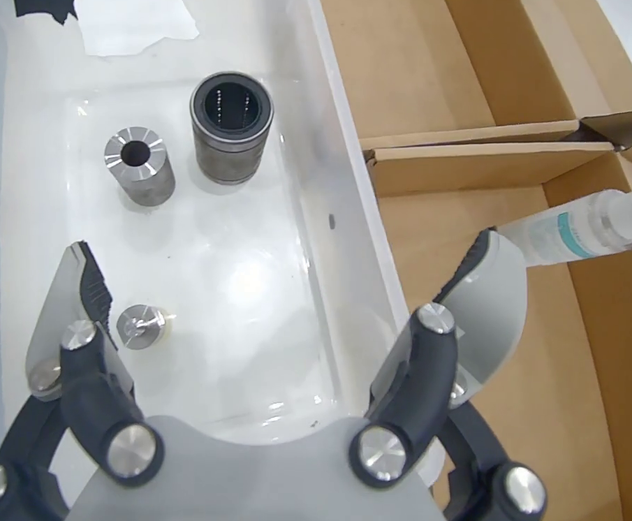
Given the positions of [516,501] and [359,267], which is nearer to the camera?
[516,501]

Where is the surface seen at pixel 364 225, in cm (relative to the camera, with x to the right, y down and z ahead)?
(2.4, -1.8, 17.6)

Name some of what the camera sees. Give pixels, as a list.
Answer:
- clear bin (340, 98)

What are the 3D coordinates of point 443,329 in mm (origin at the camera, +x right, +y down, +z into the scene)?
(31, 17, 90)

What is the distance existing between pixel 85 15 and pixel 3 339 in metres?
0.195

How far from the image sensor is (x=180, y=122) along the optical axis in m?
0.251

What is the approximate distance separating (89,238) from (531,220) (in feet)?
1.068

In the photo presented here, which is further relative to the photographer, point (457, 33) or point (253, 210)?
point (457, 33)

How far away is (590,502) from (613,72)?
462mm

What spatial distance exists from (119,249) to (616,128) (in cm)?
39.3

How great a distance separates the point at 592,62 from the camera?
0.403 meters

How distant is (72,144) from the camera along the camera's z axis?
22.6cm

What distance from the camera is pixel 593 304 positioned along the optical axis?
30.5cm

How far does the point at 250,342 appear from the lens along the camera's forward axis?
24.3 cm

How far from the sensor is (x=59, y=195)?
8.59 inches

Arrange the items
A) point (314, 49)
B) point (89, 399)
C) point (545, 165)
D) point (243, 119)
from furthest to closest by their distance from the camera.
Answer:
point (545, 165) > point (243, 119) > point (314, 49) > point (89, 399)

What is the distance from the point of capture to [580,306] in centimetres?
31.5

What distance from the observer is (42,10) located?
0.524 ft
